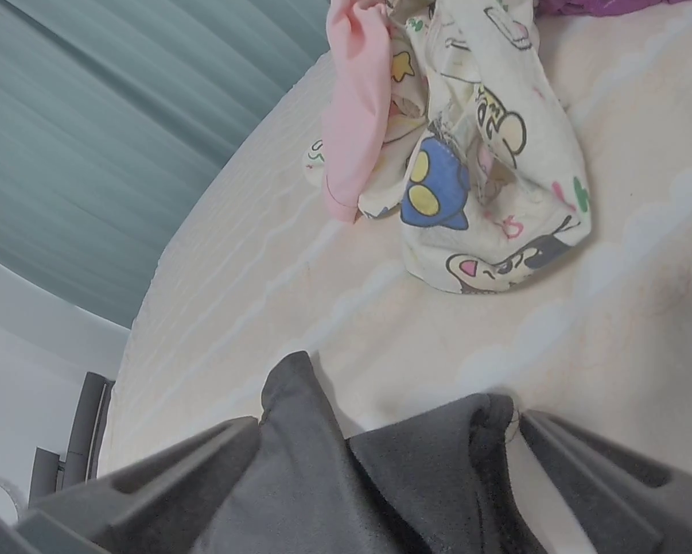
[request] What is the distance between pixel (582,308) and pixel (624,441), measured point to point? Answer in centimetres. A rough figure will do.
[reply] Just about 5 centimetres.
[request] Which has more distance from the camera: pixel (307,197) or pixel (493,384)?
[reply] The more distant is pixel (307,197).
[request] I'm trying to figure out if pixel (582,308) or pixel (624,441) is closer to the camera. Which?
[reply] The closer one is pixel (624,441).
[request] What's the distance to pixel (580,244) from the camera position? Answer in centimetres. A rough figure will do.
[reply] About 9 centimetres from the camera.
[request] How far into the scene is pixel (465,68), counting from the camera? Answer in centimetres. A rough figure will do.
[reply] Its depth is about 11 centimetres.
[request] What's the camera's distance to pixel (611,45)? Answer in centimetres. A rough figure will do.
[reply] I'd say 11 centimetres.
